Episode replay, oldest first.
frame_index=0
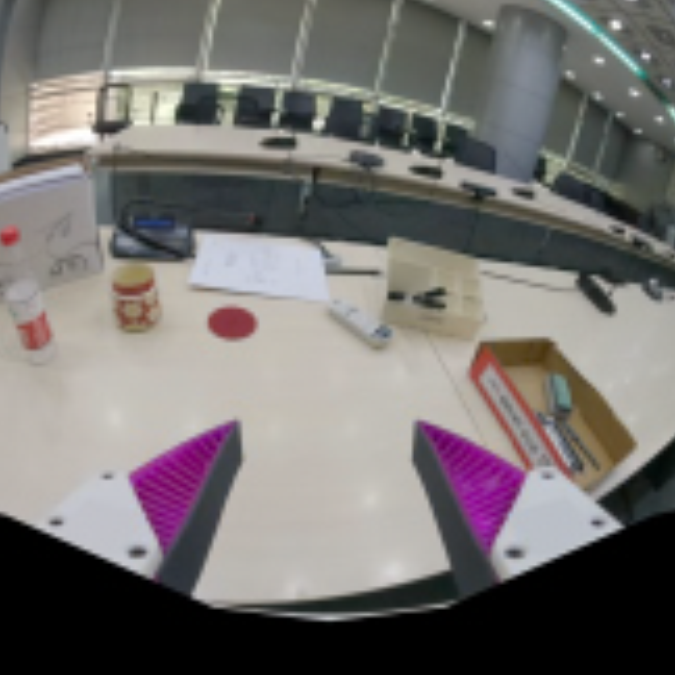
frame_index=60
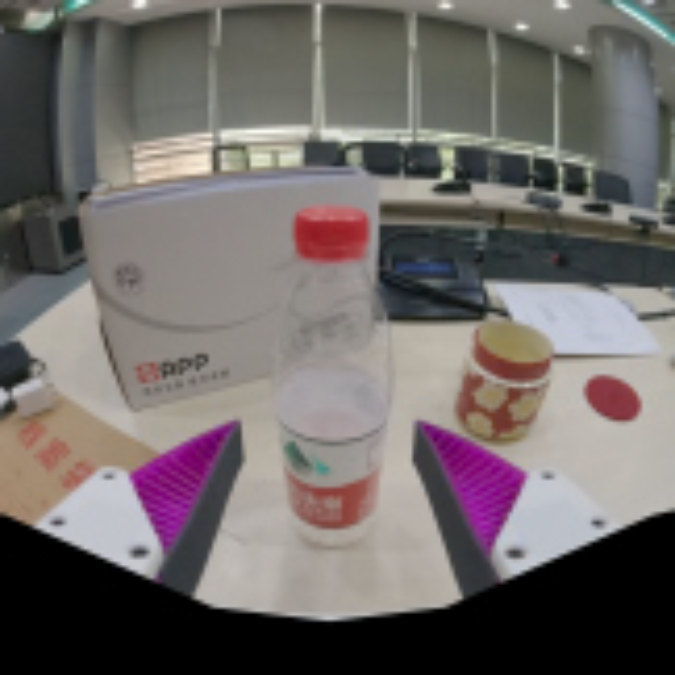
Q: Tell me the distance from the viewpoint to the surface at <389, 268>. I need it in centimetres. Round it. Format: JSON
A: {"answer_cm": 58}
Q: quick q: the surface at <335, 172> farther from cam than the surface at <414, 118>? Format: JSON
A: {"answer": false}
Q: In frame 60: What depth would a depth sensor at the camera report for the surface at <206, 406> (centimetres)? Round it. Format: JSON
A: {"answer_cm": 37}
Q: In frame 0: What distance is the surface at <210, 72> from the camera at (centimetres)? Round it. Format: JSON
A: {"answer_cm": 376}
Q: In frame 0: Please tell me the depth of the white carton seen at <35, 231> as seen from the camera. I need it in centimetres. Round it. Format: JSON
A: {"answer_cm": 48}
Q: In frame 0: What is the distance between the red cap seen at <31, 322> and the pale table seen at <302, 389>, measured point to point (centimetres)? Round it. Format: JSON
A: {"answer_cm": 44}
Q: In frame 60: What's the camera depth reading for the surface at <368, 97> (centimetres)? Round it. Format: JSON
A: {"answer_cm": 418}
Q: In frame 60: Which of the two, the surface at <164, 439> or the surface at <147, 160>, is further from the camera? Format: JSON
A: {"answer": "surface at <147, 160>"}
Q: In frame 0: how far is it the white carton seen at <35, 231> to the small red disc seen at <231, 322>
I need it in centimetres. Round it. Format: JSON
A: {"answer_cm": 44}
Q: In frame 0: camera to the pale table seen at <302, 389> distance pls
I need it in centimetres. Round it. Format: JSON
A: {"answer_cm": 56}
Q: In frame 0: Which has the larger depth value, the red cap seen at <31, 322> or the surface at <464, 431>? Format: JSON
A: {"answer": "surface at <464, 431>"}
